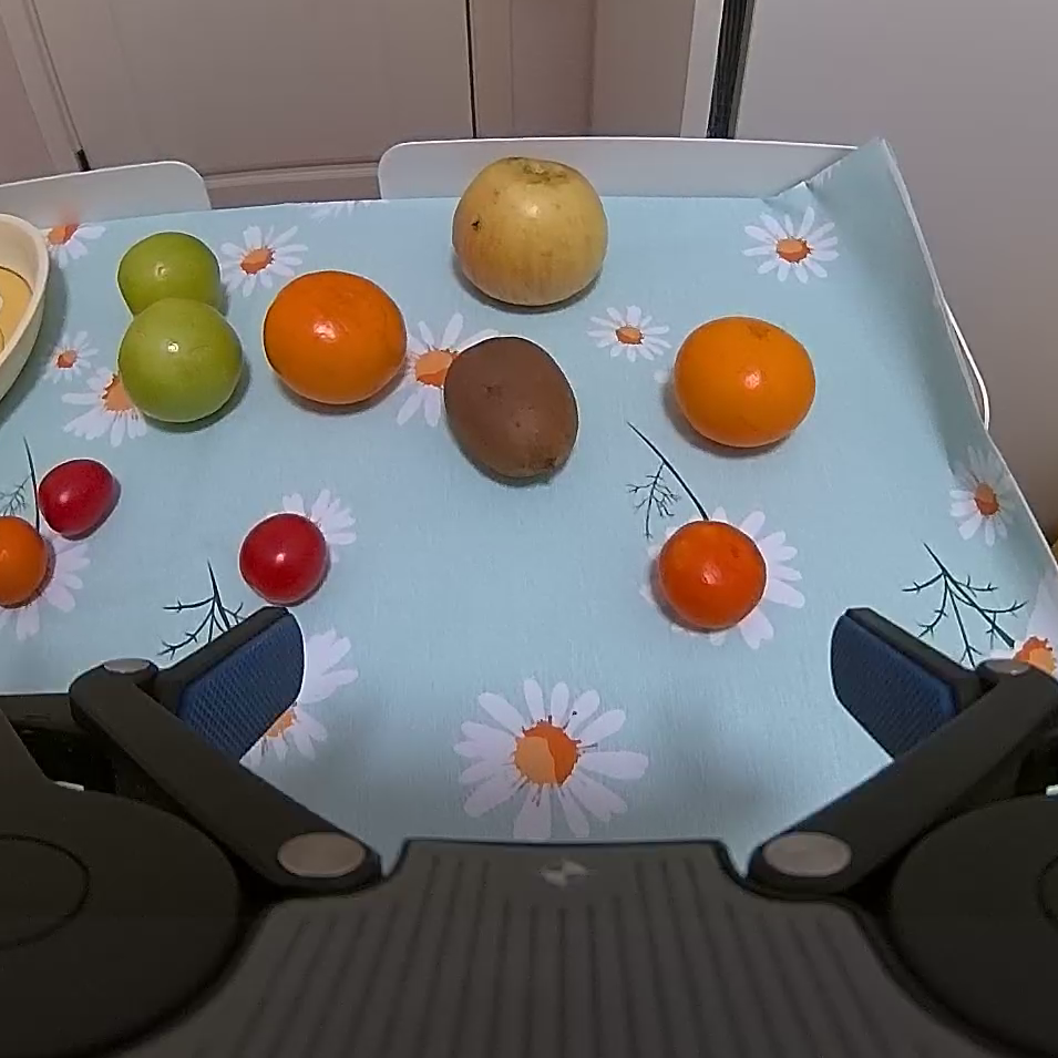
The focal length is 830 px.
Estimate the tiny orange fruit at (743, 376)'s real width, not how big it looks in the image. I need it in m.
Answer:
0.058 metres.
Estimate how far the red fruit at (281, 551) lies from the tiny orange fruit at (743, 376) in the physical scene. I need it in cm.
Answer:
18.7 centimetres.
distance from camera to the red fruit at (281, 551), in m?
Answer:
0.283 metres.
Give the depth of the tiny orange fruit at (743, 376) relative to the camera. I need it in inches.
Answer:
12.6 inches.
